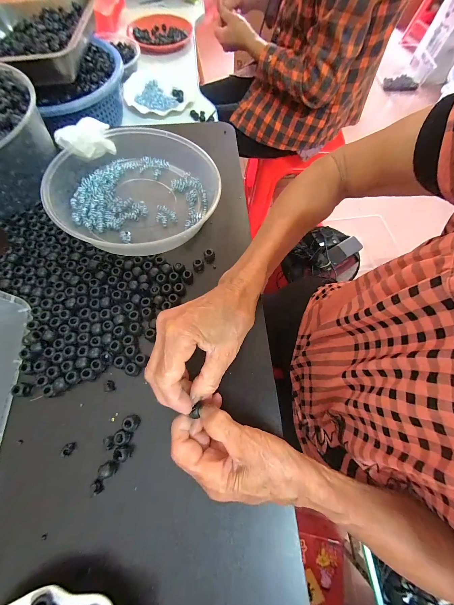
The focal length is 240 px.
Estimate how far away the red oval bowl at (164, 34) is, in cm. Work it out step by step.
Edge pixels: (127, 32), (193, 29)
Actual size ~ 20.8 cm
Apparent size = sqrt((193 - 127)**2 + (32 - 29)**2) = 66 px
Distance = focal length * actual size / apparent size = 240 * 20.8 / 66 = 75.6 cm
